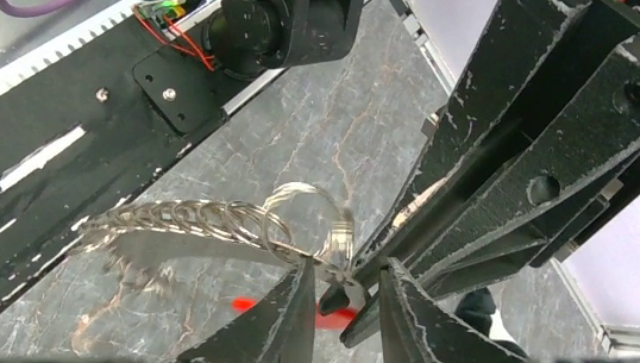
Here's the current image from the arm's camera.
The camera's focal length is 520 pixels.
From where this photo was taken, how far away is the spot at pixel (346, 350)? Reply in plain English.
Its depth is about 522 mm.
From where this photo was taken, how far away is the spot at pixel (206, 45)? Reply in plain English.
Its depth is about 466 mm.
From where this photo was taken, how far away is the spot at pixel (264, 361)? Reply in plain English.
Its depth is about 75 mm.
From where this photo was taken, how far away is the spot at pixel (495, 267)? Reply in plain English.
Its depth is about 189 mm.
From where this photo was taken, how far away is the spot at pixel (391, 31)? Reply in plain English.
Its depth is about 631 mm.
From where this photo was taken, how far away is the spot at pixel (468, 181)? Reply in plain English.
Its depth is about 157 mm.
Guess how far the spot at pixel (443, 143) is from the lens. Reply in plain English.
Roughly 159 mm.
